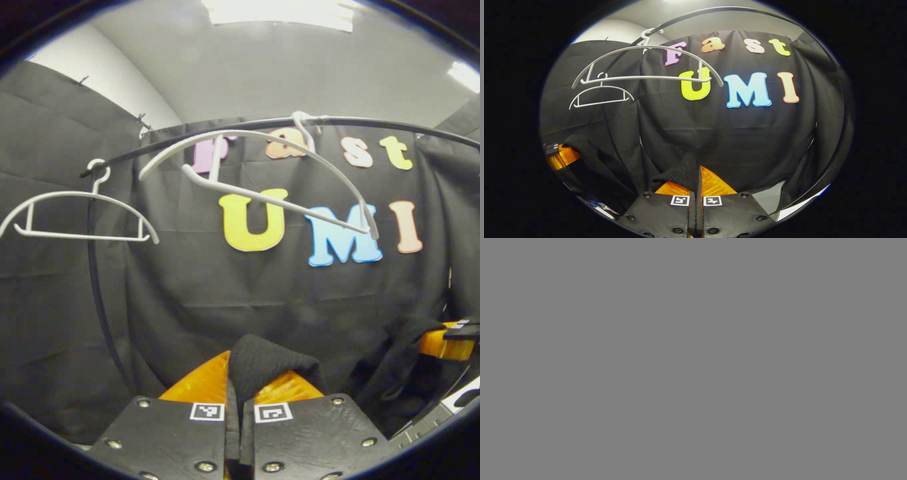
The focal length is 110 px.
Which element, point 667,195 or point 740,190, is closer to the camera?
point 667,195

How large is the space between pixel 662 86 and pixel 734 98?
1.969ft

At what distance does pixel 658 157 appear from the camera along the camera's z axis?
0.86 metres

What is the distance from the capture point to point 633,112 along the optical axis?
87.2 centimetres

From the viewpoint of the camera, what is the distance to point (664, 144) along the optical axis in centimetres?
83.4

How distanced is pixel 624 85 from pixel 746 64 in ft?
3.69

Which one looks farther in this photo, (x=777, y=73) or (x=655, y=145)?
(x=655, y=145)

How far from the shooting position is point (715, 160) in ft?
2.40

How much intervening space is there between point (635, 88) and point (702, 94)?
2.388 feet

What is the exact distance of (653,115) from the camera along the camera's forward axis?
869mm

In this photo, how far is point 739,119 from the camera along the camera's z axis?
67.6 centimetres

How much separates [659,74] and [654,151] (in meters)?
0.83

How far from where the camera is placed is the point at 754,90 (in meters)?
0.63

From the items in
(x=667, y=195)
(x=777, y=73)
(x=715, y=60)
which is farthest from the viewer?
(x=715, y=60)

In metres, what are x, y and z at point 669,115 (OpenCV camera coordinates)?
(-0.216, -0.057, 0.825)

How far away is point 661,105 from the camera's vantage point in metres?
0.85

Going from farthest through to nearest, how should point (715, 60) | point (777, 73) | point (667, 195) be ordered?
point (715, 60) → point (777, 73) → point (667, 195)

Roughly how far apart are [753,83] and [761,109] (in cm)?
21.1

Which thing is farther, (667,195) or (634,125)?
(634,125)

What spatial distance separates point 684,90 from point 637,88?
57.4cm

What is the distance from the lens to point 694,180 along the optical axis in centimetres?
9.4

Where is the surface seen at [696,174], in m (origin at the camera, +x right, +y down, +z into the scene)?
(0.001, 0.070, 0.110)

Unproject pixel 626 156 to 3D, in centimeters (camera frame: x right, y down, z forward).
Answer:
(-60.9, 34.2, 72.6)
